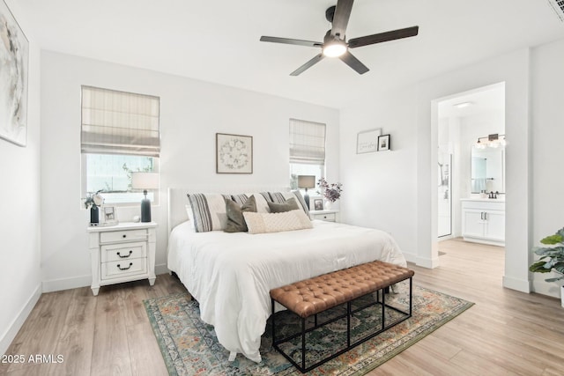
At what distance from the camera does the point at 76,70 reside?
3270mm

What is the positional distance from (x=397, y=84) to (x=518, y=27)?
1.65 metres

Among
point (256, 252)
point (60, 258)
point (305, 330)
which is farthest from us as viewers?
point (60, 258)

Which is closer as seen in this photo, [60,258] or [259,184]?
[60,258]

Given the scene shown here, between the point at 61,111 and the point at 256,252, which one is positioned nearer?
the point at 256,252

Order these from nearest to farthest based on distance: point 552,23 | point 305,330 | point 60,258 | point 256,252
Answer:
point 305,330 < point 256,252 < point 552,23 < point 60,258

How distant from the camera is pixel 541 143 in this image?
10.1ft

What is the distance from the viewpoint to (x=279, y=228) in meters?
3.14

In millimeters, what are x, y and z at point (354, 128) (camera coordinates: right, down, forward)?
(1397, -1152, 5277)

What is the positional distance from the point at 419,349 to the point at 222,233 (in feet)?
6.72

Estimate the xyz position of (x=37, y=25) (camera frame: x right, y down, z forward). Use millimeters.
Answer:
(-2355, -1570, 2645)

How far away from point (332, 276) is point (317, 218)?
8.21 ft

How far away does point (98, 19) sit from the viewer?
8.37 feet

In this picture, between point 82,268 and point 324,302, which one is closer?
point 324,302

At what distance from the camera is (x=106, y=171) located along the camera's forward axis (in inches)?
138

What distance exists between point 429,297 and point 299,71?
9.23ft

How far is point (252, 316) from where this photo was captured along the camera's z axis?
1.84m

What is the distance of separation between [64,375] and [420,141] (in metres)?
4.61

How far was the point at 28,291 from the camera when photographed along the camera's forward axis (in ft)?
8.61

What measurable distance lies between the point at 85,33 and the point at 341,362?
148 inches

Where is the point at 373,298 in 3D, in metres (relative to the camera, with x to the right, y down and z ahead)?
(0.98, 1.18, 2.95)

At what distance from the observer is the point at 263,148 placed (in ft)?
15.3

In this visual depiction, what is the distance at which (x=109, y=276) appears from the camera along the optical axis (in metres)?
3.06
